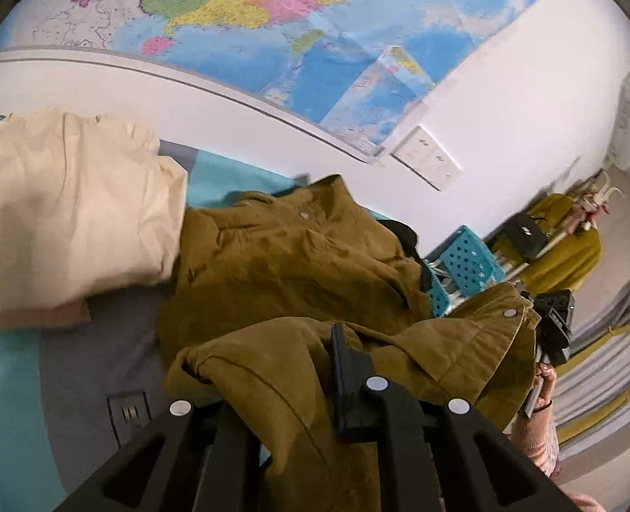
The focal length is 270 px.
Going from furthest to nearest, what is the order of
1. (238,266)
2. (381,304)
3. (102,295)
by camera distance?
1. (381,304)
2. (238,266)
3. (102,295)

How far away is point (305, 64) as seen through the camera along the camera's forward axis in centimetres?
29.6

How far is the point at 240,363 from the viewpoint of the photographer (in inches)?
2.96

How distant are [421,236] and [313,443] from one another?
0.86m

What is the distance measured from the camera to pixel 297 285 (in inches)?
12.02

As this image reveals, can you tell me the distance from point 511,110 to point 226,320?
2.417 feet

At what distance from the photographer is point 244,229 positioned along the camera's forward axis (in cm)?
30.8

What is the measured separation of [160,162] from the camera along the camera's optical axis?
0.817 feet

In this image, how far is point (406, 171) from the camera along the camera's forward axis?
55.1cm

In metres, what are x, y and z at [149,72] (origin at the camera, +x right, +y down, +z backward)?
(-0.204, -0.230, -0.224)

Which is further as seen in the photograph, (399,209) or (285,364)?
(399,209)

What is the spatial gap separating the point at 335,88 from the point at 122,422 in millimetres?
477

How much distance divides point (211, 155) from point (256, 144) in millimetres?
72

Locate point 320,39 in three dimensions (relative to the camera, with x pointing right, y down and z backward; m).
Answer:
(0.007, -0.287, -0.267)

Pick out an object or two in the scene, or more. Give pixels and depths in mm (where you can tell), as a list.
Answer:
- blue perforated basket (467, 259): 887 mm
- folded cream garment (64, 207)
- olive corduroy jacket (294, 255): 314 mm

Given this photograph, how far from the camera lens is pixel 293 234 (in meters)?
0.33

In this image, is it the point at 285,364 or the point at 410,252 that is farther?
the point at 410,252

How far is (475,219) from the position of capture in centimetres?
87.7
